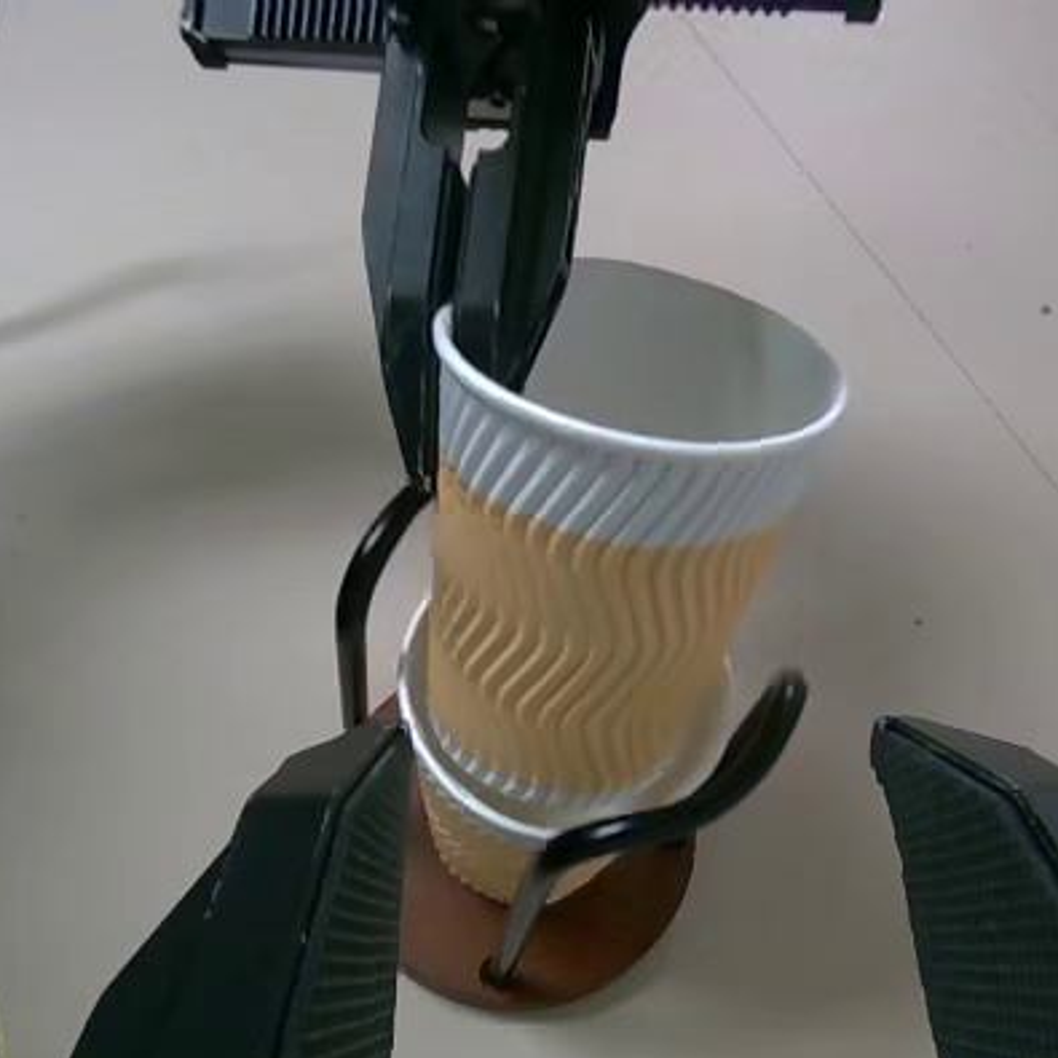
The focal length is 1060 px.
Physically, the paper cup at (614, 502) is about 3.9 in in length.
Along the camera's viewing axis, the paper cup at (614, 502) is 5.9 in out.
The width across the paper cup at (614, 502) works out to 2.2 in.
